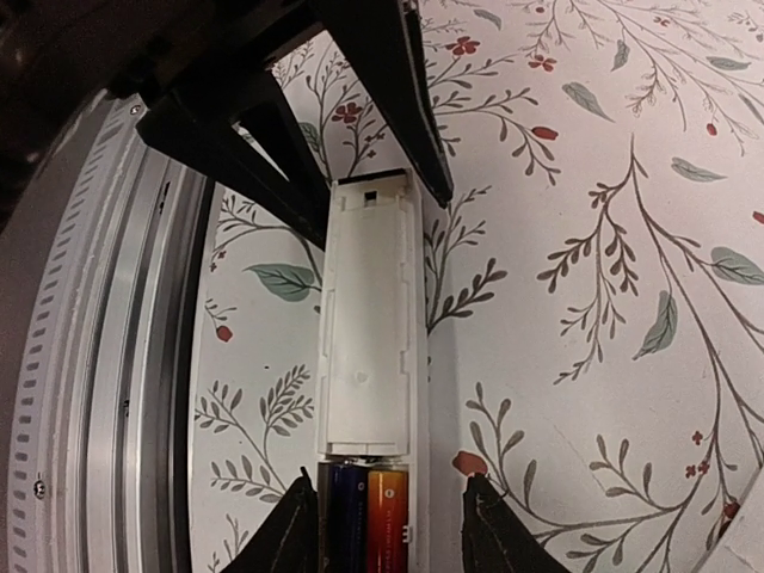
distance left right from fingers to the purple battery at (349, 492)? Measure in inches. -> Taken left-right from the claw, the purple battery at (349, 492) is located 0.4 in left.
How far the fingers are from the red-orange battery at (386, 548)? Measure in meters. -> The gap between the jaw tips and the red-orange battery at (386, 548) is about 0.015 m.
